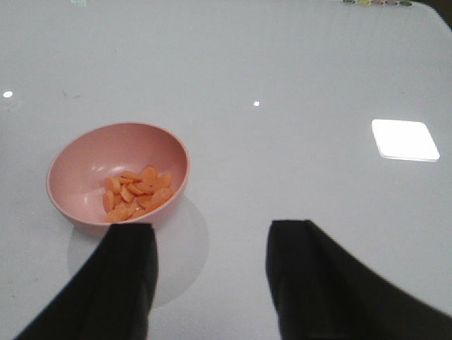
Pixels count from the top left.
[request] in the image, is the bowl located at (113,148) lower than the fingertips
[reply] No.
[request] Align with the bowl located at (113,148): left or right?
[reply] Left.
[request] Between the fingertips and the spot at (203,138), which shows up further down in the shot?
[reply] The fingertips.
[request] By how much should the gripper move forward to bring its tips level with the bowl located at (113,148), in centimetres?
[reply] 28.8 centimetres.
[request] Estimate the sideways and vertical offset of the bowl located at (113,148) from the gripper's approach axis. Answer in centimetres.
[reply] 10.3 centimetres to the left, 7.8 centimetres down.
